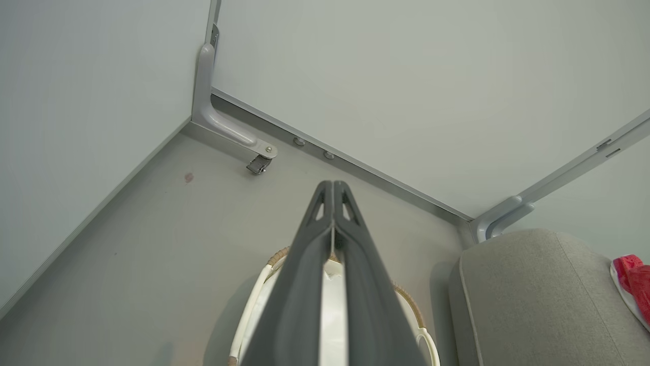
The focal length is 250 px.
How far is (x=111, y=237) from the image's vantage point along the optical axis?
0.414 m

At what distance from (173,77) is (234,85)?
0.772 feet

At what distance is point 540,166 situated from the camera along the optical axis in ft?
2.191

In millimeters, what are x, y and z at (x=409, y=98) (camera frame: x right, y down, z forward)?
(201, -181, 589)

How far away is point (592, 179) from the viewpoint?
67.0cm

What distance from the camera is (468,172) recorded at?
2.347 ft

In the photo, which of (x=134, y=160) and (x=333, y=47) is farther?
(x=333, y=47)

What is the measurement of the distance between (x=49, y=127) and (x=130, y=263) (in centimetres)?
27.4

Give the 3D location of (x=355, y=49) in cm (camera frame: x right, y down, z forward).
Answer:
(6.5, -26.9, 53.0)

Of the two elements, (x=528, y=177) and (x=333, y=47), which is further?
(x=528, y=177)

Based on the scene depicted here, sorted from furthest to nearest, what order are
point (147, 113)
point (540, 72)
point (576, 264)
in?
point (540, 72), point (576, 264), point (147, 113)

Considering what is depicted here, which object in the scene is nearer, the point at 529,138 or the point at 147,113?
the point at 147,113

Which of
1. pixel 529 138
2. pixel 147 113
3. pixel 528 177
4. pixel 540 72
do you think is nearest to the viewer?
pixel 147 113

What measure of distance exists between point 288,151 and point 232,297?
421mm

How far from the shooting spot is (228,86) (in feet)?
2.061

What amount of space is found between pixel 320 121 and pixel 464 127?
36.9 centimetres

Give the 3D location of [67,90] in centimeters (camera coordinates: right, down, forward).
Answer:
(-24.7, -8.1, 22.3)

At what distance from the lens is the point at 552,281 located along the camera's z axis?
1.402 ft

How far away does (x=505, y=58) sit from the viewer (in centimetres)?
50.1

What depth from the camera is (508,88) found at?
54.0 cm

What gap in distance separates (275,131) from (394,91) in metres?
0.370

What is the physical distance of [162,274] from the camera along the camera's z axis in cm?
41.7

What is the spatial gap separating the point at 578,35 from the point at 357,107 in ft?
1.500
